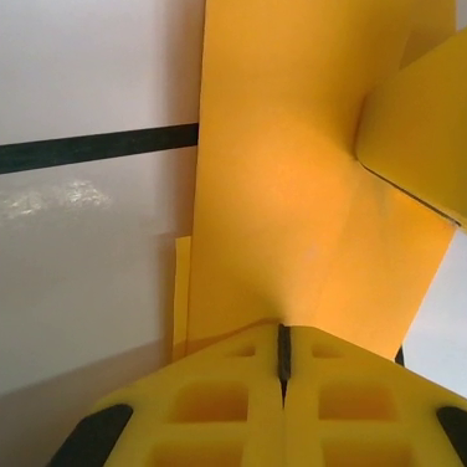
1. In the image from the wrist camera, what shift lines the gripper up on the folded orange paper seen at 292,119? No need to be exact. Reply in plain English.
0 cm to the right and 4 cm up to line up with the folded orange paper seen at 292,119.
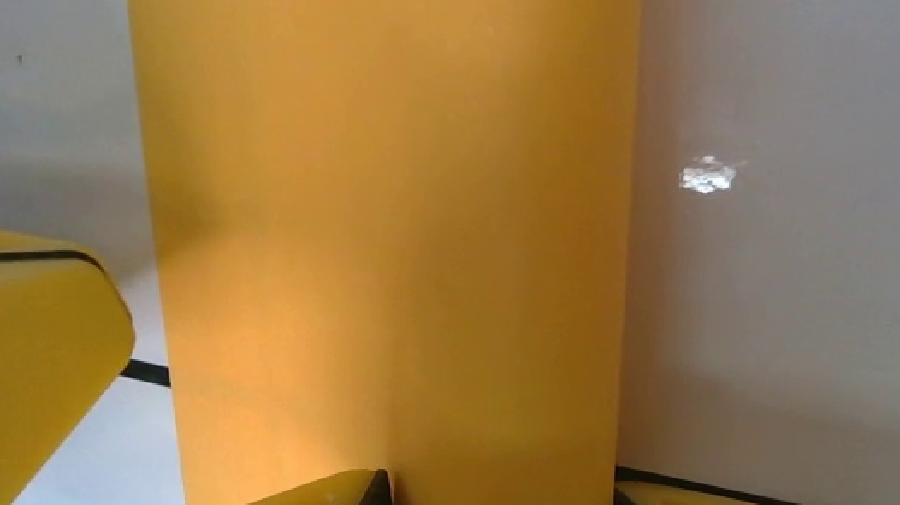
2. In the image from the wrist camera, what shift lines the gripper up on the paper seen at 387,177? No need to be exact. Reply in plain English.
1 cm to the left and 4 cm up to line up with the paper seen at 387,177.
